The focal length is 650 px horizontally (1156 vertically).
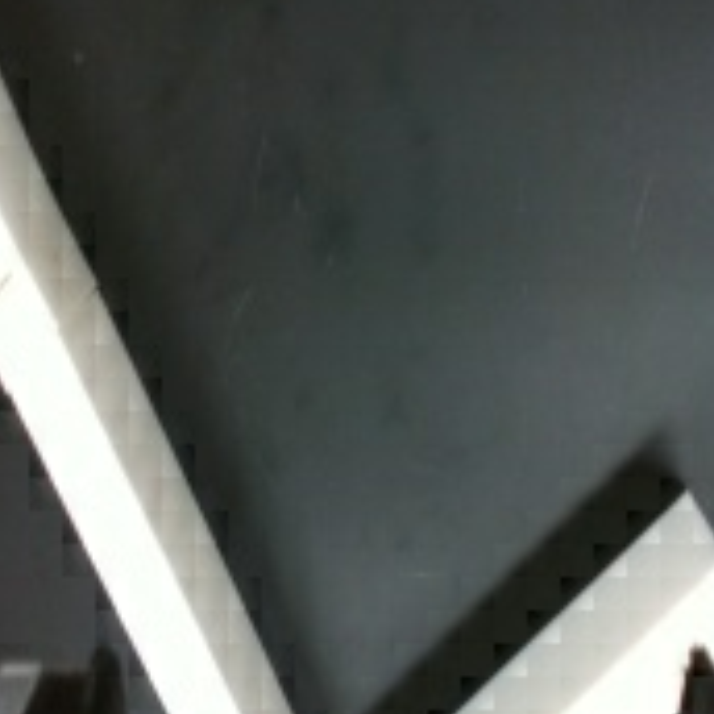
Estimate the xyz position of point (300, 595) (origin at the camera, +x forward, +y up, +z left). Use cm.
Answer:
(24.5, -5.0, 2.1)

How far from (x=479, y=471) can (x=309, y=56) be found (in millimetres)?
100

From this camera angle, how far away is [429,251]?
22.2 cm

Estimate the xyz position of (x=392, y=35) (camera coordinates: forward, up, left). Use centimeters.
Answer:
(21.0, 5.8, -1.1)

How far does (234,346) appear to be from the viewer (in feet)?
0.756

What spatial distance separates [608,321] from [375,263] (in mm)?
81

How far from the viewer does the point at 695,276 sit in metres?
0.220

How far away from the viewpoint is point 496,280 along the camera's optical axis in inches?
8.77

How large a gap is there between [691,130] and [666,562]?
81 mm

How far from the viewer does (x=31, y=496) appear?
9.49 inches

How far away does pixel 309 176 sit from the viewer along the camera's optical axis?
21.9cm

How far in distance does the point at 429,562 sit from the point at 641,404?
81mm

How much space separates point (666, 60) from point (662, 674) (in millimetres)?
112

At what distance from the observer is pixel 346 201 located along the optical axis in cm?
22.0

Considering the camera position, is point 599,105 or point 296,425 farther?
point 296,425

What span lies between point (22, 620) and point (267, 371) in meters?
0.110

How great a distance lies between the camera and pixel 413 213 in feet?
0.722

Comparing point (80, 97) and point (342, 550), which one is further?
point (342, 550)

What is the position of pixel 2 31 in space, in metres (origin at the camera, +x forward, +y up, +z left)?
(0.214, 0.059, 0.114)

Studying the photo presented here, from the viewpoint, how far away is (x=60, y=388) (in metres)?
0.205

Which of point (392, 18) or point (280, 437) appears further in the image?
point (280, 437)
